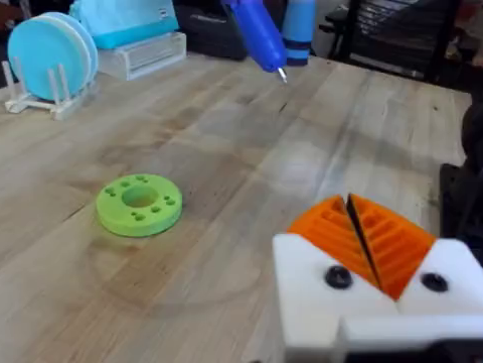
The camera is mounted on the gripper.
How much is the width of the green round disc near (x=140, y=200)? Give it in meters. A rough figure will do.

0.09

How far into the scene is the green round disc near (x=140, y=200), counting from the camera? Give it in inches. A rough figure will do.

16

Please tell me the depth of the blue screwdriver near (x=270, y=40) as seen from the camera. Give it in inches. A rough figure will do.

16

